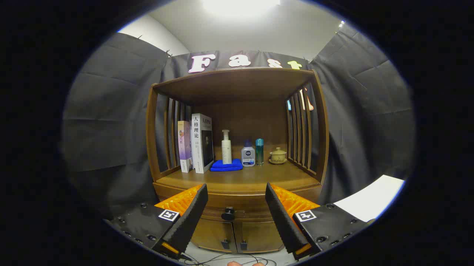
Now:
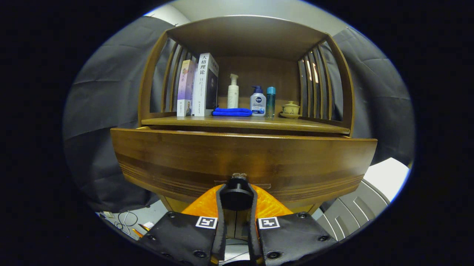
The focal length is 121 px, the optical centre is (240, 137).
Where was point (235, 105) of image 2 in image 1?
[229, 159]
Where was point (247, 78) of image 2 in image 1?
[238, 125]
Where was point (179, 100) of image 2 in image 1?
[181, 160]
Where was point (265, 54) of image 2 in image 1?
[253, 99]
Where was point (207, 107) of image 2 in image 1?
[205, 163]
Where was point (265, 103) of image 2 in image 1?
[254, 155]
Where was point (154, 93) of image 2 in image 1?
[156, 134]
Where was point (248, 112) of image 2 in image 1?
[239, 167]
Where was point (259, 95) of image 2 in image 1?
[248, 148]
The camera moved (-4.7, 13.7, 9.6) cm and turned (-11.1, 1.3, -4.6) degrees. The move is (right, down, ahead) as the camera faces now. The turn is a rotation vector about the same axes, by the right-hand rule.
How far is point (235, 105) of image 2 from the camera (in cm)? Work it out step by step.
Match in image 1: (229, 159)
Lens distortion: too large to triangulate
Depth ≈ 45.0 cm
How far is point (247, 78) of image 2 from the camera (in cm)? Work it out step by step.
Match in image 1: (238, 125)
Lens distortion: too large to triangulate
Depth ≈ 51.9 cm
